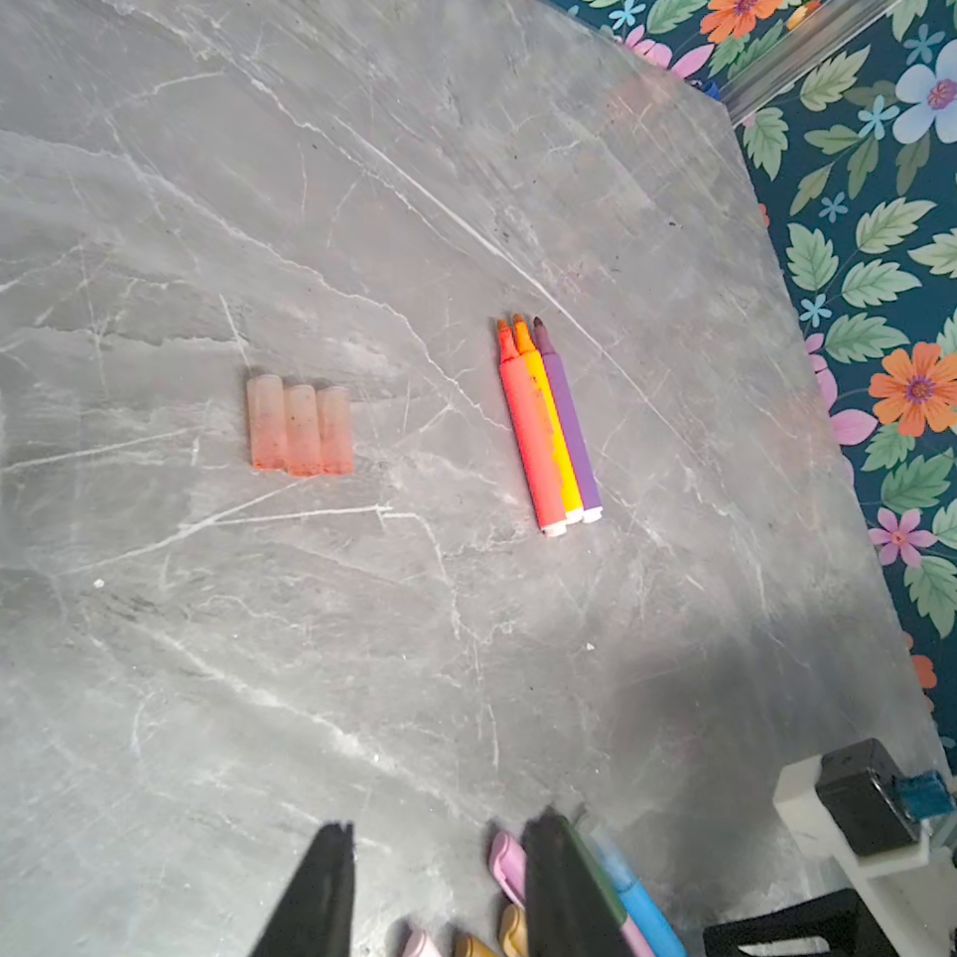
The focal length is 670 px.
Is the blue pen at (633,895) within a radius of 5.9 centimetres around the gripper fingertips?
Yes.
